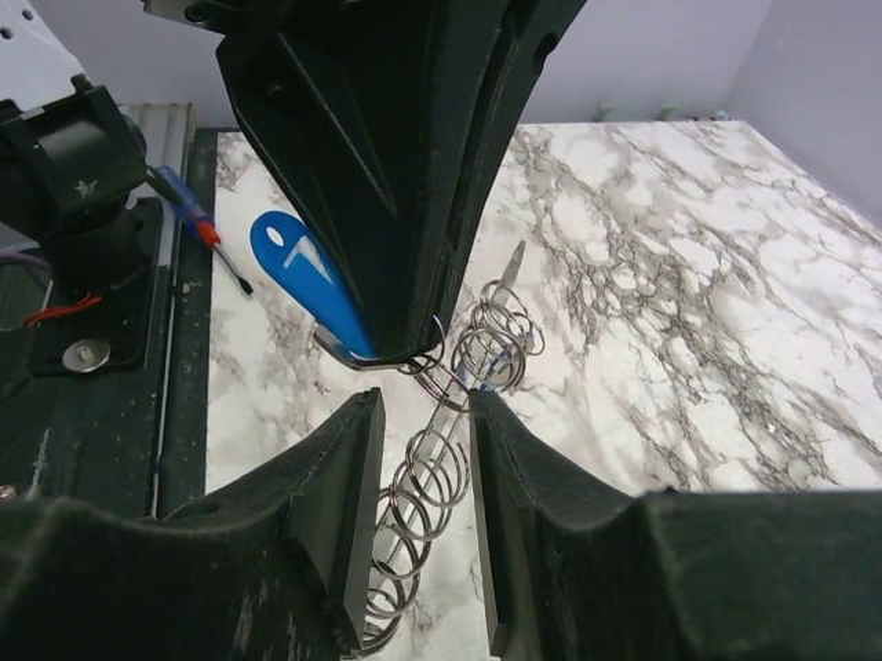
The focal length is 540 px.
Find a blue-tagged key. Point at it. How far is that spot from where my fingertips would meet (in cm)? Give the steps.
Where the fingertips would meet: at (423, 405), depth ≈ 14.9 cm
Blue-tagged key: at (285, 248), depth ≈ 13.2 cm
Ahead = object depth − fingertip depth = 13.2 − 14.9 = -1.7 cm
Right of the fingertips ≈ -3.3 cm
Down from the fingertips ≈ -4.0 cm
Distance = √(ahead² + right² + down²) = √((-1.7)² + (-3.3)² + (-4.0)²) = 5.5 cm
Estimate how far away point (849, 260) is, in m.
0.559
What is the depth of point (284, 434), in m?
0.357
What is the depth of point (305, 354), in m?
0.403
